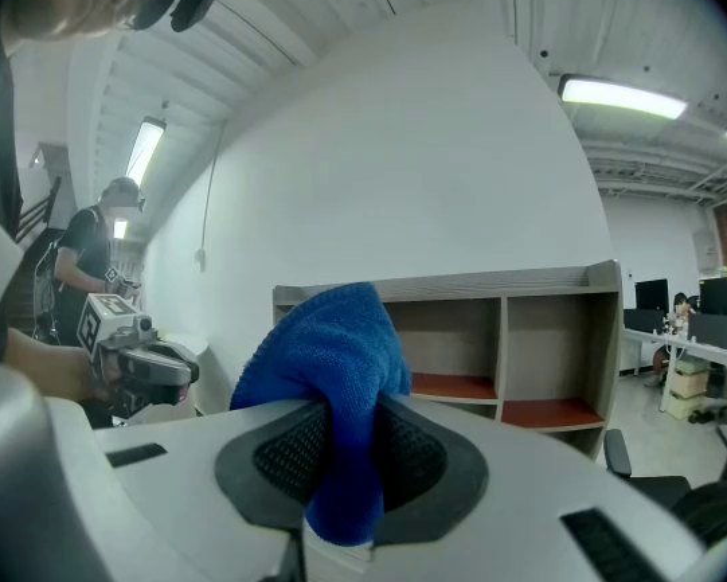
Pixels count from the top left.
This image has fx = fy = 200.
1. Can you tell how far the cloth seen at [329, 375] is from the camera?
8.9 centimetres
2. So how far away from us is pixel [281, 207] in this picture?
83.6 centimetres
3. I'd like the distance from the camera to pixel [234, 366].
99.1 centimetres
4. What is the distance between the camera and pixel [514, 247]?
44.1 centimetres
